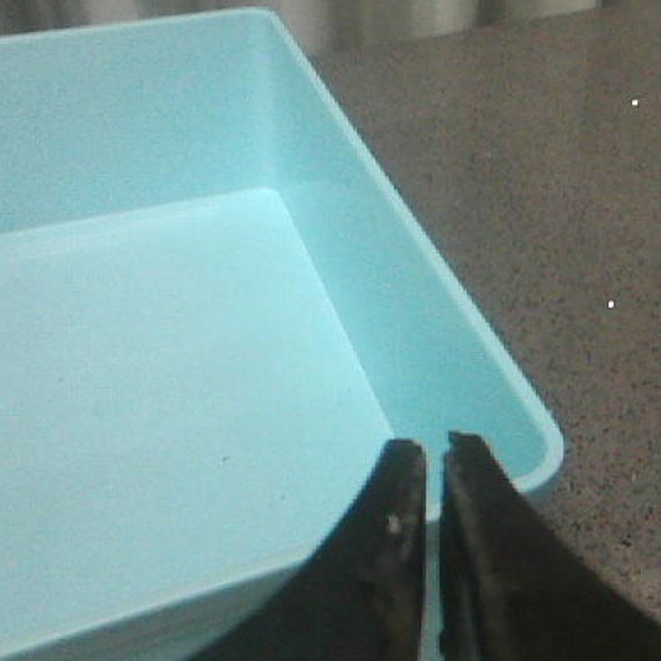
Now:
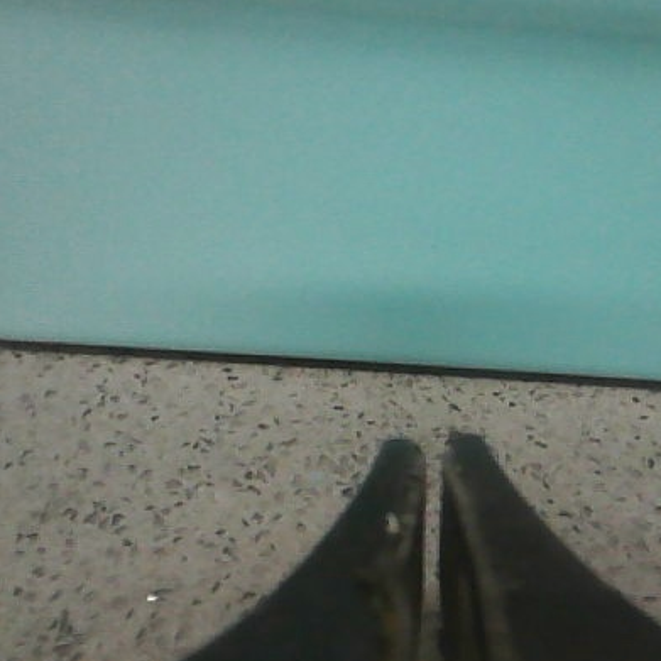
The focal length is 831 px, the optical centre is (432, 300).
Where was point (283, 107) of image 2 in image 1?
out of view
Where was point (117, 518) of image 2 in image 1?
out of view
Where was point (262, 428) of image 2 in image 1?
out of view
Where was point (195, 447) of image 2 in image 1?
out of view
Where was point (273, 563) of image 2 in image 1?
out of view
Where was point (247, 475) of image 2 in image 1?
out of view
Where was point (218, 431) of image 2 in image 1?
out of view
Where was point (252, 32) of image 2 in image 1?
out of view
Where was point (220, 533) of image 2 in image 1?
out of view
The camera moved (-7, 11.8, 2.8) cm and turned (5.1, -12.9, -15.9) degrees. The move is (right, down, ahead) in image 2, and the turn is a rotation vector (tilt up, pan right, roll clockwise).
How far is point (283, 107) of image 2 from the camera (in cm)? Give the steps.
Match in image 1: out of view, so can't triangulate
Depth by eye ~ 15.5 cm
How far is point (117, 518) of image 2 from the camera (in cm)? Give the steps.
Match in image 1: out of view, so can't triangulate
Depth by eye ~ 16.5 cm
